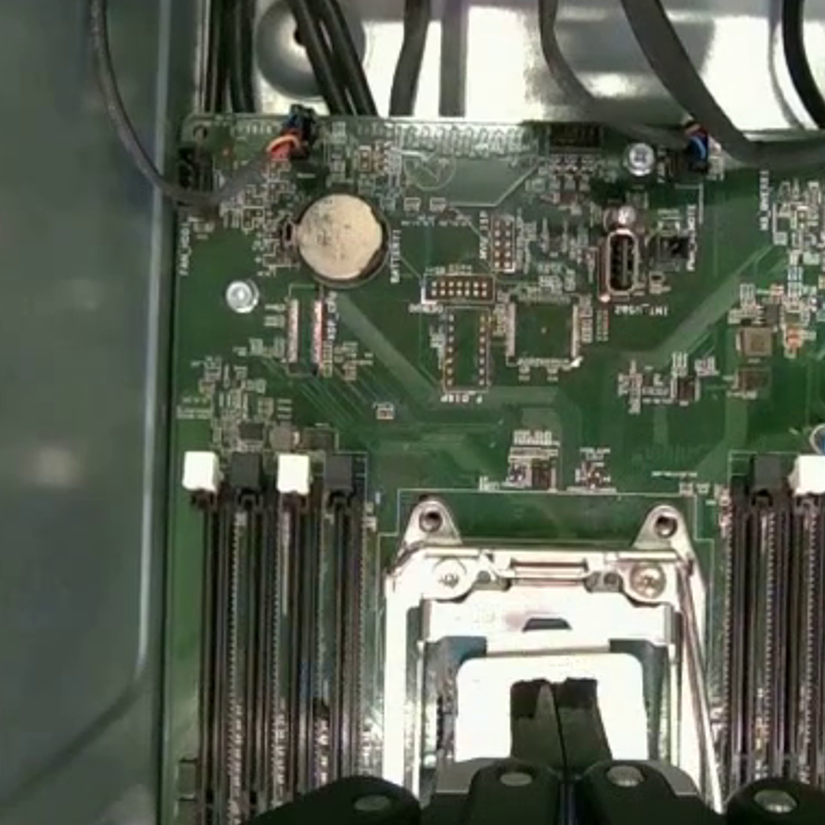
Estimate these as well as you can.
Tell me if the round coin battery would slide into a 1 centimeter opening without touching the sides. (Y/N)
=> N
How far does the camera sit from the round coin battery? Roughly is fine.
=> I'd estimate 20 centimeters.
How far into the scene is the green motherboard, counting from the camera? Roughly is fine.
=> 21 centimeters, roughly.
